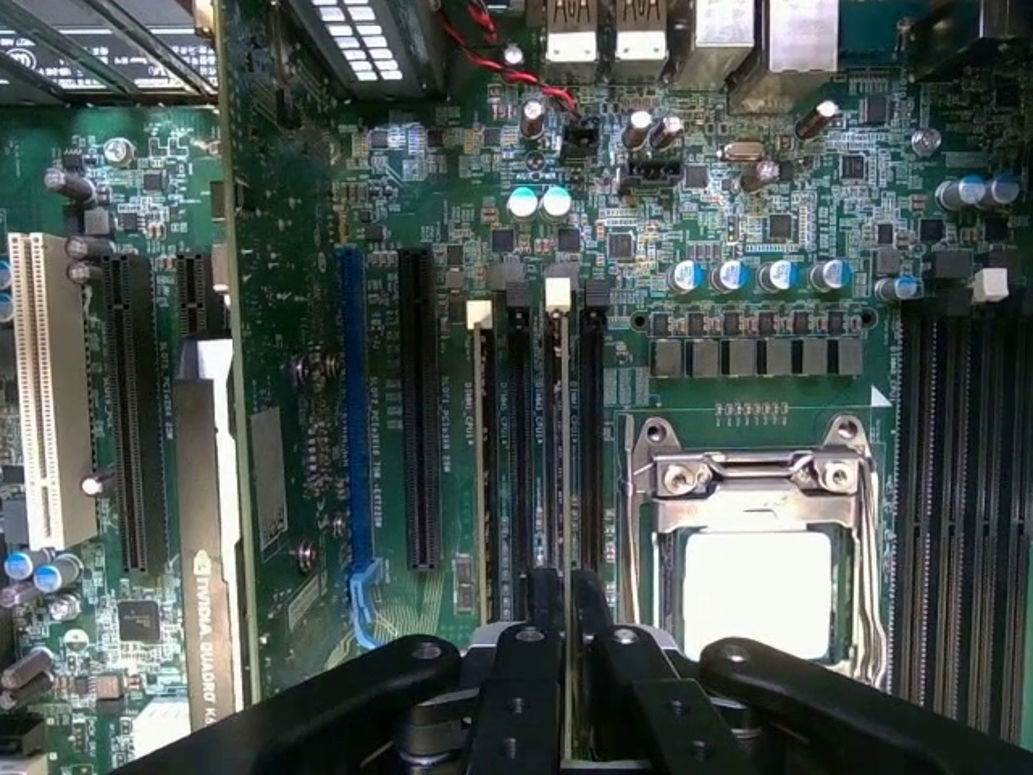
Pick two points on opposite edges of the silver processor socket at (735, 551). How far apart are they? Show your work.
True size ≈ 7.4 cm
Edges: (626, 552), (878, 550)
Size in the image = √((878 - 626)² + (552 - 550)²) = 252 px
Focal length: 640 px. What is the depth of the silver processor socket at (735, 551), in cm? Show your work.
Depth = focal length · true size / size in the image = 640 · 7.4 / 252 = 18.8 cm
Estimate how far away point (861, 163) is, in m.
0.180
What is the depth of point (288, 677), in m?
0.130
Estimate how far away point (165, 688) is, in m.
0.190
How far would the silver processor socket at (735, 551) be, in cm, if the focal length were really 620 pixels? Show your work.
Depth = focal length · true size / size in the image = 620 · 7.4 / 252 = 18.2 cm
